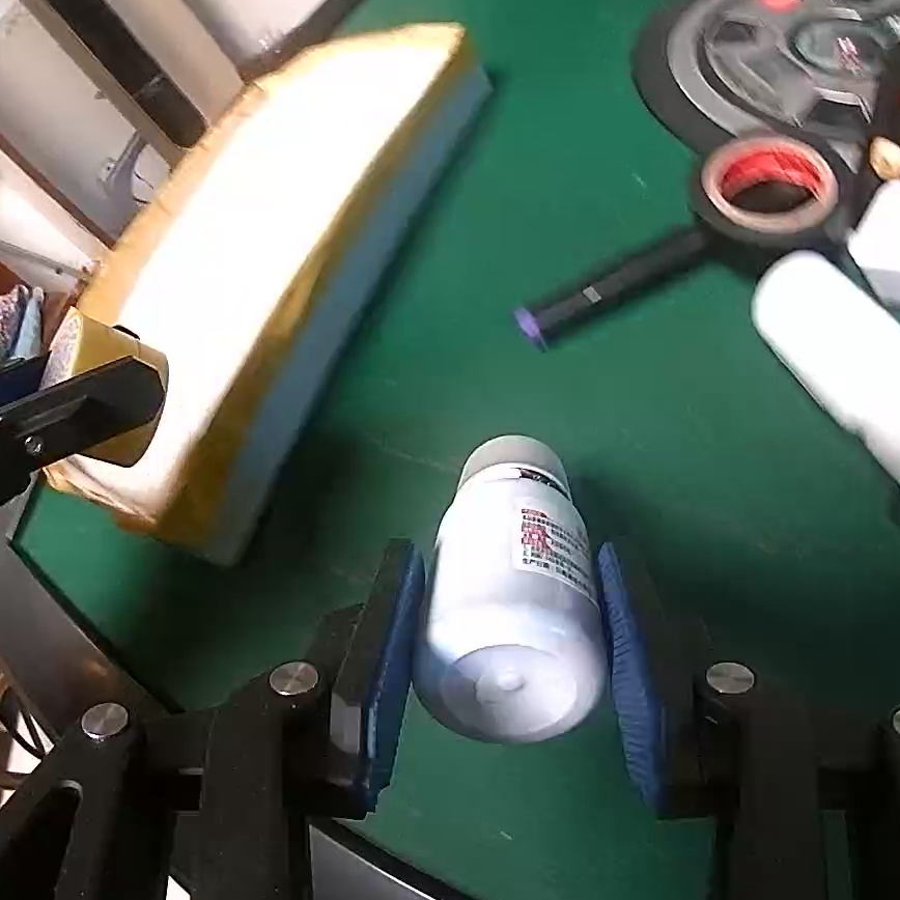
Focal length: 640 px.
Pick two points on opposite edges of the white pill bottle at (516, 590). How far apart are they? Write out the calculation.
Real size ≈ 3.0 cm
Endpoints: (428, 576), (600, 605)
Apparent size = √((600 − 428)² + (605 − 576)²) = 174 px
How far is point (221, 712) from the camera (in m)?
0.069
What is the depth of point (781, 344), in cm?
17.3
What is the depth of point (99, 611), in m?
0.240
